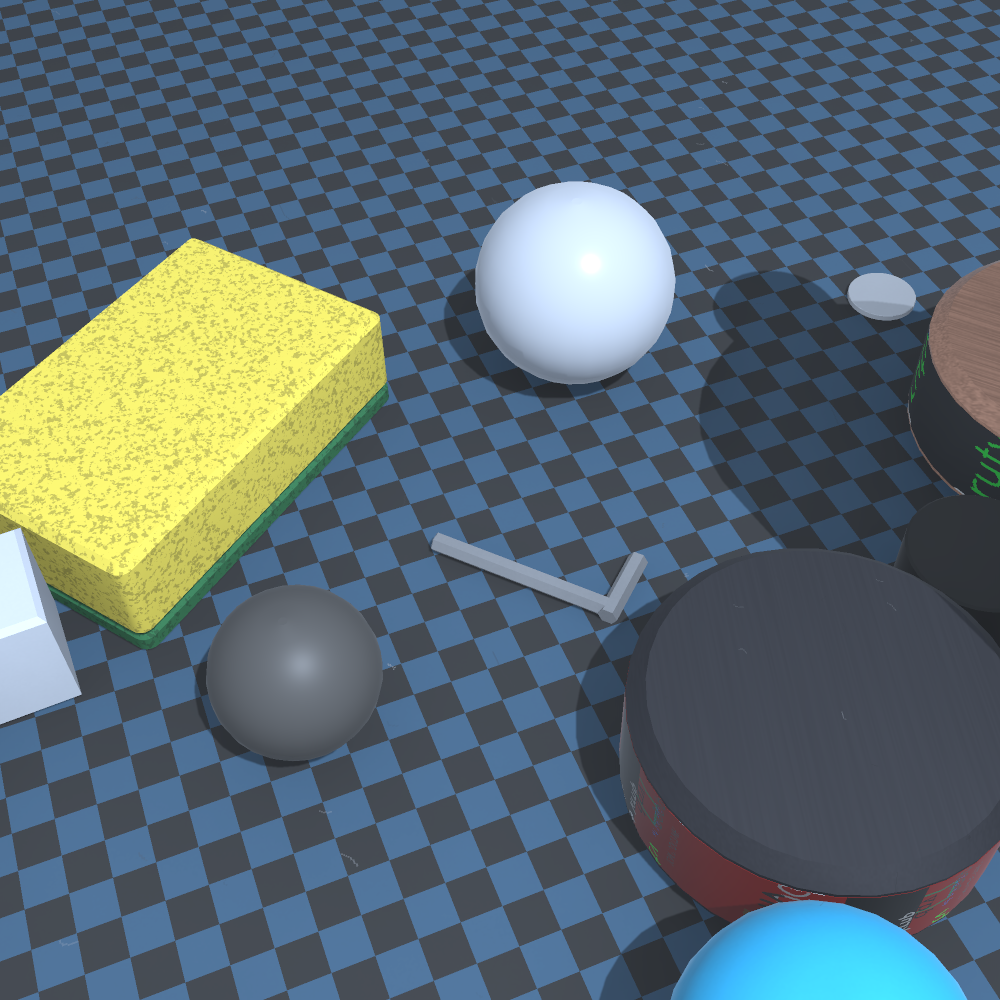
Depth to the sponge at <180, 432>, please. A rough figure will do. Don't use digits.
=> Thirty-three centimetres.
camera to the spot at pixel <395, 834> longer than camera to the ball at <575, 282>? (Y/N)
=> N.
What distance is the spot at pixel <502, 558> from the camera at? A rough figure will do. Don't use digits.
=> Thirty-four centimetres.
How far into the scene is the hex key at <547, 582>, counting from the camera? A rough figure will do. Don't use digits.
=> Thirty-three centimetres.
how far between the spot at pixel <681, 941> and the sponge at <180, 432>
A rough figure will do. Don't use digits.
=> Seventeen centimetres.
